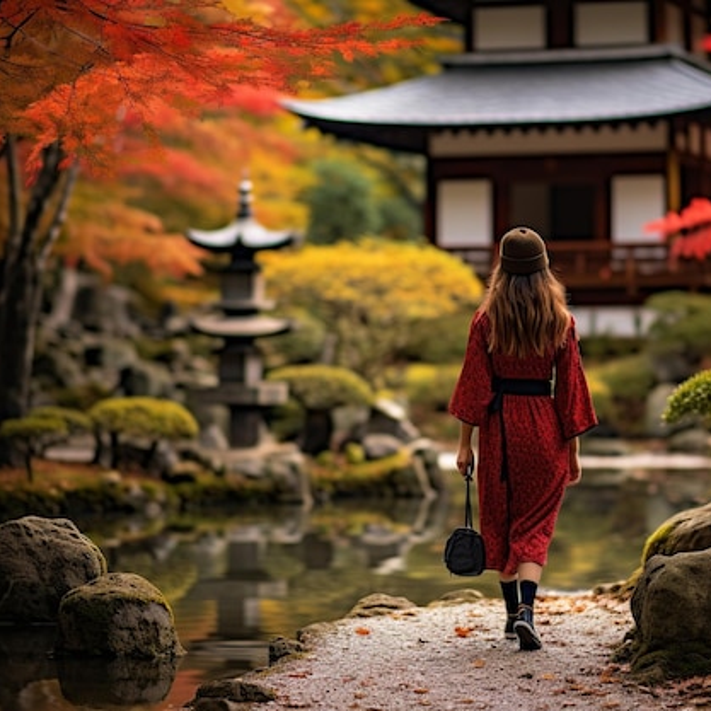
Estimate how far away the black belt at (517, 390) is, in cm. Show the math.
Opposite edges: (491, 391), (552, 394)
True span ≈ 30.5 cm
Span in pixels = sqrt((552 - 491)^2 + (394 - 391)^2) = 61 px
Focal length ≈ 1590 px
Distance = focal length * true span / span in pixels = 1590 * 30.5 / 61 = 795.0 cm
